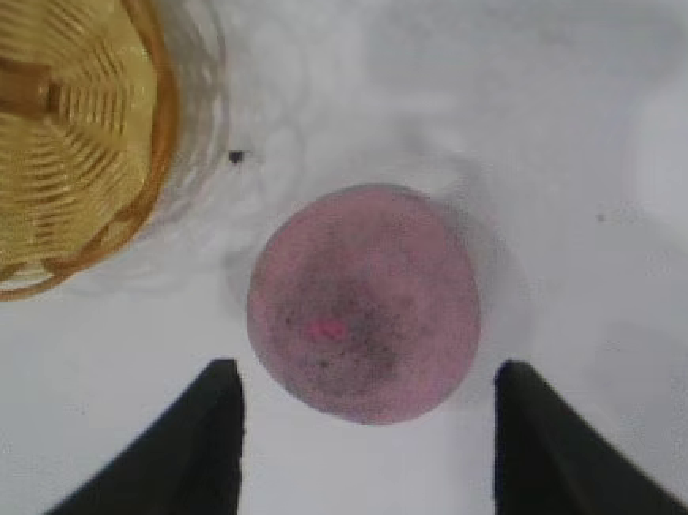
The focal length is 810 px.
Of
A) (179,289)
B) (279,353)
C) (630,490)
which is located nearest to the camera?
(630,490)

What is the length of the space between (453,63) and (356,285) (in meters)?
0.071

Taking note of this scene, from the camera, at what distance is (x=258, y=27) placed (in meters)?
0.234

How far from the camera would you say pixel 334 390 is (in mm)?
202

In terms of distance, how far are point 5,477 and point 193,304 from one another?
9.0 cm

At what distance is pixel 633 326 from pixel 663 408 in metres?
0.025

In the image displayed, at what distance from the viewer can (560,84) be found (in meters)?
0.219

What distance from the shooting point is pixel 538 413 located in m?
0.106

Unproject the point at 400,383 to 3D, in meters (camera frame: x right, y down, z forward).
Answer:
(0.014, 0.031, 0.201)

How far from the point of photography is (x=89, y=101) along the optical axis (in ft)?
0.760

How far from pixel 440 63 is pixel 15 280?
13.6 cm

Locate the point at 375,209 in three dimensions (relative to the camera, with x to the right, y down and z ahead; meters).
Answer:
(0.009, -0.014, 0.226)

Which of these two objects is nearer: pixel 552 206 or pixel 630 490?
pixel 630 490

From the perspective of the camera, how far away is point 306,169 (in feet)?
0.780

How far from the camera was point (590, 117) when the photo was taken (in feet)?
0.717

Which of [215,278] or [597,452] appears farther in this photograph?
[215,278]

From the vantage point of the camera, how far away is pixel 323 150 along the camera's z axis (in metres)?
0.236

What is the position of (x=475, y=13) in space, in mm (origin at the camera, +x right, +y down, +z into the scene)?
(36, -68, 221)

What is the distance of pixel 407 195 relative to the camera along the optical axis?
0.766 ft

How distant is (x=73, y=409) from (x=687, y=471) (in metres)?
0.187

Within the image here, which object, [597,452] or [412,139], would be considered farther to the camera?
[412,139]

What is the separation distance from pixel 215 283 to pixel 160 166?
0.146 feet

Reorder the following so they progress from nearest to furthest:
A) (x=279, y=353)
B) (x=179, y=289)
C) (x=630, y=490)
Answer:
1. (x=630, y=490)
2. (x=279, y=353)
3. (x=179, y=289)
